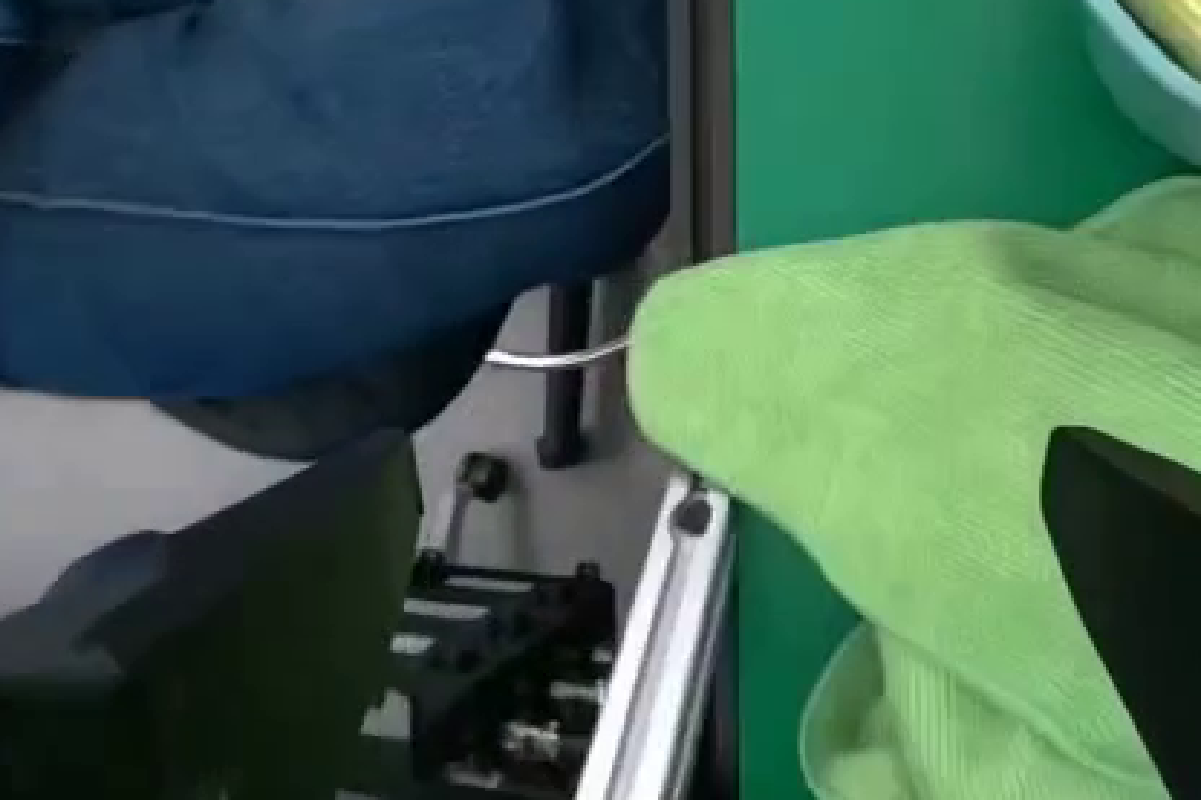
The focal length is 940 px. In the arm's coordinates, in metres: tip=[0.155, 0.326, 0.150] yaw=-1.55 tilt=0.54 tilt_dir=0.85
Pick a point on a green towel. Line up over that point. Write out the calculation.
Green towel: at (1037, 400)
Spot straight below the gripper: (911, 391)
Gap right in the picture ≈ 0.028 m
Gap up in the picture ≈ -0.001 m
Picture right, in the arm's axes = (cos(yaw), sin(yaw)) = (cos(-1.55), sin(-1.55)) = (0.021, -1.000)
Picture up, in the arm's axes = (-sin(yaw), cos(yaw)) = (1.000, 0.021)
Move = gap right × picture right + gap up × picture up = 0.028 × (0.021, -1.000) + (-0.001) × (1.000, 0.021) = (0.000, -0.028) m
Target = tip + move = (0.155, 0.326) + (0.000, -0.028) = (0.155, 0.298) m
Length of the move = √(0.000² + (-0.028)²) = 0.028 m
Already lined up (within 0.02 m)? 0.028 ≥ 0.02, so no
